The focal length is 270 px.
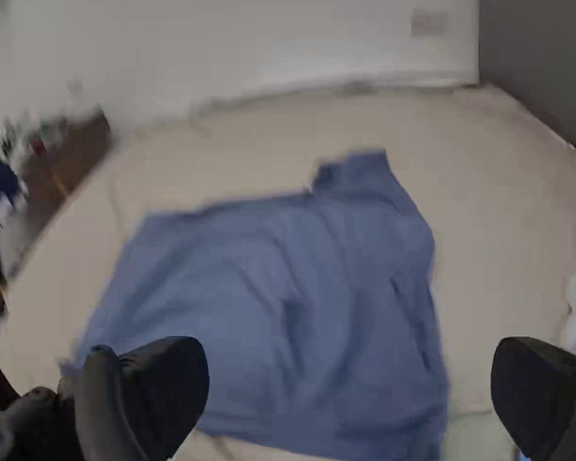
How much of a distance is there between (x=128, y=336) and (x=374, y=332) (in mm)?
448

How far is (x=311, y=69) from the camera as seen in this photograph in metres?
1.144

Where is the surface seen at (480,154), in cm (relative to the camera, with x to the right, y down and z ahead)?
(47.5, -19.1, 53.6)

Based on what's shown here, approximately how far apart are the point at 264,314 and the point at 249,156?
0.566 m

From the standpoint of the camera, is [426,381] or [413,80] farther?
[413,80]

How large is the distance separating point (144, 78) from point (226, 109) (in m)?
0.563

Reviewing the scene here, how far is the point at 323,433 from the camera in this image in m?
0.265

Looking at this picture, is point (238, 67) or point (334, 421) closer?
point (334, 421)

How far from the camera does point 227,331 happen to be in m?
0.410

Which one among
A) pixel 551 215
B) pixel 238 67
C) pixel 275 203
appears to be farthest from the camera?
pixel 238 67

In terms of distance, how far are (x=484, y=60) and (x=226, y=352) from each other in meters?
1.364

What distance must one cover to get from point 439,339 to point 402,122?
27.25 inches

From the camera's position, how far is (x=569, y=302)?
0.234m

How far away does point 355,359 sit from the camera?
322 millimetres

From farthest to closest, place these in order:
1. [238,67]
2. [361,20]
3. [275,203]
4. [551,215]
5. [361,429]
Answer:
[238,67]
[361,20]
[275,203]
[551,215]
[361,429]

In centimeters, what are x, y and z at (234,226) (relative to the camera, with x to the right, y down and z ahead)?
(-11.5, -0.7, 58.0)

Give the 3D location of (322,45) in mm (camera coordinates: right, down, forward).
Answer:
(120, -849, 1052)

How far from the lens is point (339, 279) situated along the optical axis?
0.413 m

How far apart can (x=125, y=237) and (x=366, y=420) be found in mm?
751

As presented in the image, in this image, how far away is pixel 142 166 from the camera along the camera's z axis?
1.115m

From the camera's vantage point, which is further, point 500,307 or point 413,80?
point 413,80

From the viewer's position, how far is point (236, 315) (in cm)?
42.6

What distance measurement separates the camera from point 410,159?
0.598 m
